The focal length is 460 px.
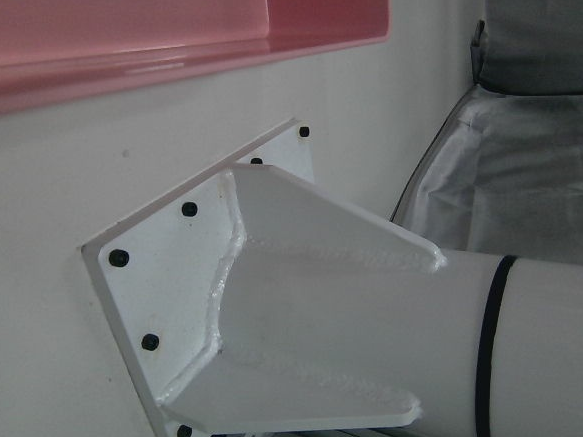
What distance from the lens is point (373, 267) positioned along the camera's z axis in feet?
0.97

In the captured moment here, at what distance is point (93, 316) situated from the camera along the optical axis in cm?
25.9

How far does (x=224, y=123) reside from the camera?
0.34m

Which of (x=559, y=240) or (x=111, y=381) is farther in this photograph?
(x=559, y=240)

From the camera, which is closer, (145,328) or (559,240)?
(145,328)

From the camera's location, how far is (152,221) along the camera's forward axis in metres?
0.28

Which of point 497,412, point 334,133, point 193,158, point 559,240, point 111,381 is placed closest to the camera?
point 497,412

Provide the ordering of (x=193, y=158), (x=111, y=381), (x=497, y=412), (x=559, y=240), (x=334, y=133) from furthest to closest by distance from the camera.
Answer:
1. (x=559, y=240)
2. (x=334, y=133)
3. (x=193, y=158)
4. (x=111, y=381)
5. (x=497, y=412)

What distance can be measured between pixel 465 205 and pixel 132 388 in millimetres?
632

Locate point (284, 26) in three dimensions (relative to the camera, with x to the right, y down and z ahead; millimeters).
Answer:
(-6, -154, 369)

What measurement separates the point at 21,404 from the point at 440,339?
21.8 centimetres

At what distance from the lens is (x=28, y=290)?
22.5 centimetres

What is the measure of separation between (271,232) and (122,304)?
4.47 inches

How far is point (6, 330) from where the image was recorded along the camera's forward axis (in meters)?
0.22

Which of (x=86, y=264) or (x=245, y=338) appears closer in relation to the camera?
(x=86, y=264)

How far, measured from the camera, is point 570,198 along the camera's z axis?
0.76 metres

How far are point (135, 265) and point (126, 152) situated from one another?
6.6cm

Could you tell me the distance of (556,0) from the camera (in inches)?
45.38

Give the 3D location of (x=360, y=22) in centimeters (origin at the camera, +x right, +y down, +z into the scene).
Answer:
(5.1, -14.6, 34.1)

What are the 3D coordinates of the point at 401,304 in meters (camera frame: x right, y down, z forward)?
(0.065, 0.051, 0.274)

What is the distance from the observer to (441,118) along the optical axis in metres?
0.93

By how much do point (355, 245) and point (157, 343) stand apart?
0.14 meters

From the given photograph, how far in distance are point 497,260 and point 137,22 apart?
0.26 meters
